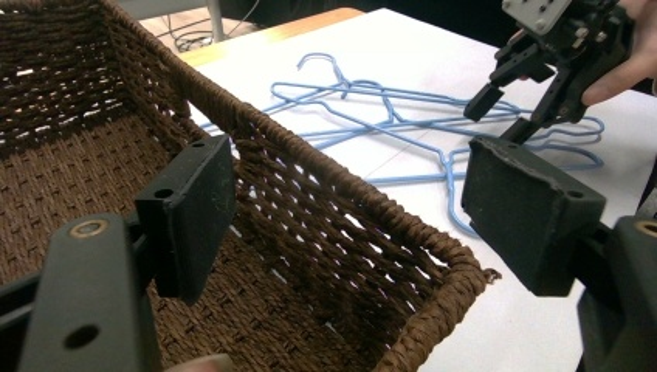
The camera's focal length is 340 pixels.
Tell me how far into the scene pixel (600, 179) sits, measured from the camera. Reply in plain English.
Pixel (600, 179) appears at a camera distance of 13.4 in.
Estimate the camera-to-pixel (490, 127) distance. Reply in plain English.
Seen from the camera, pixel (490, 127) lies at a depth of 15.5 in.
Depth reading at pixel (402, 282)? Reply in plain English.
Pixel (402, 282) sits 5.6 in from the camera.
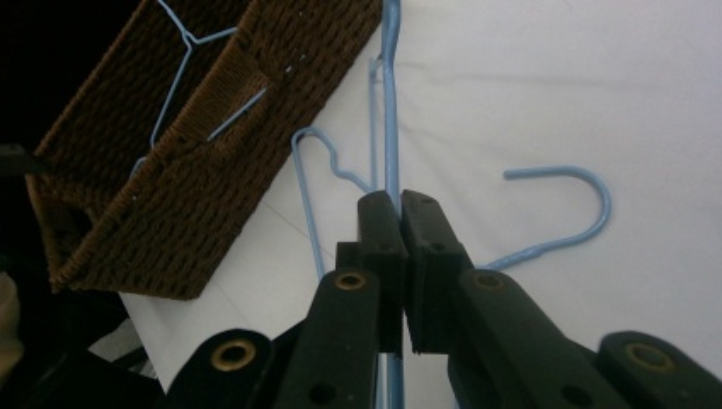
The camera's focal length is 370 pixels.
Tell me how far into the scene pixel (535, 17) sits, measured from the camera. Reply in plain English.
Pixel (535, 17) appears at a camera distance of 10.8 in.
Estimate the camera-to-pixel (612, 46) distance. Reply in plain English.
Seen from the camera, pixel (612, 46) lies at a depth of 9.3 in.
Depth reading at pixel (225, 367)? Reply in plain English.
Pixel (225, 367) sits 2.0 in from the camera.
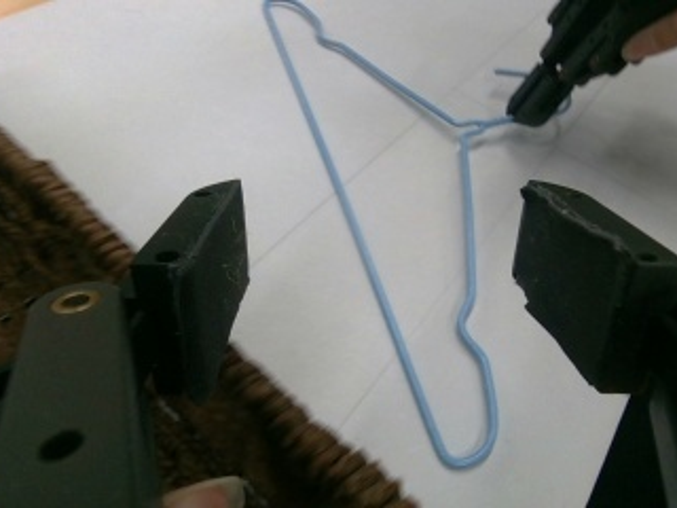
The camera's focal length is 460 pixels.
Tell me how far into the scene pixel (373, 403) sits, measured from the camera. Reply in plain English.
Pixel (373, 403) appears at a camera distance of 8.7 in.
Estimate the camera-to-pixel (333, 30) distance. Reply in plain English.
Seen from the camera, pixel (333, 30) lies at a depth of 15.6 in.
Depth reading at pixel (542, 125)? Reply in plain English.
Pixel (542, 125) sits 13.9 in from the camera.
